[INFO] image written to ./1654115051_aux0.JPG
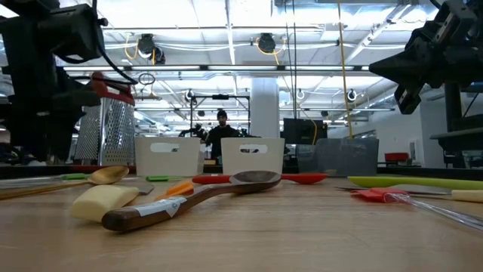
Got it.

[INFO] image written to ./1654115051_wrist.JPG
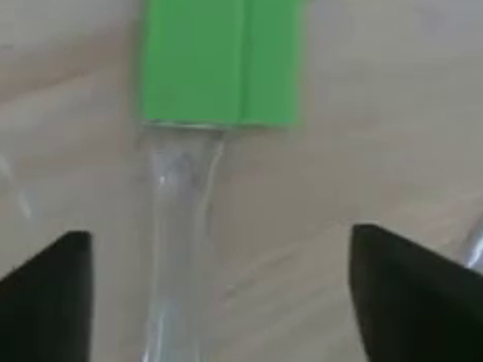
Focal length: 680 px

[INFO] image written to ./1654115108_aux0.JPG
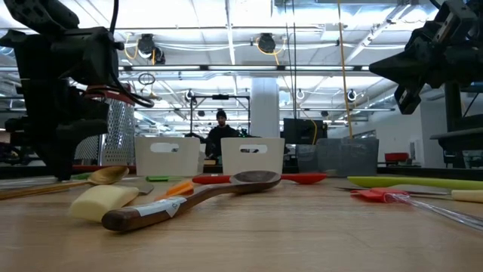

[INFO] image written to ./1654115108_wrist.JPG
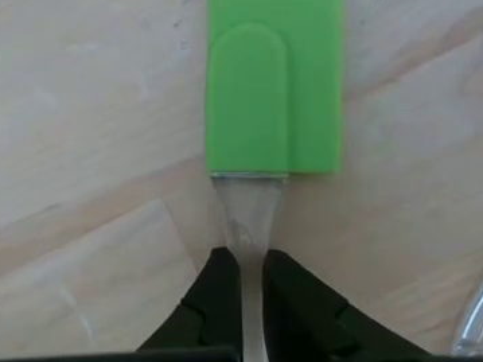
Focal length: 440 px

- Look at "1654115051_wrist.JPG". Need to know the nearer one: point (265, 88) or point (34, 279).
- Point (34, 279)
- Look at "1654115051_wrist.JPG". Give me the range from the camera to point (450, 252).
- 158 mm
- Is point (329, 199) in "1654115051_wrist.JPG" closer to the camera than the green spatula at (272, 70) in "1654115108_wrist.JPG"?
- No
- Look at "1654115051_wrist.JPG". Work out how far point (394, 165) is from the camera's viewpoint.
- 152 mm
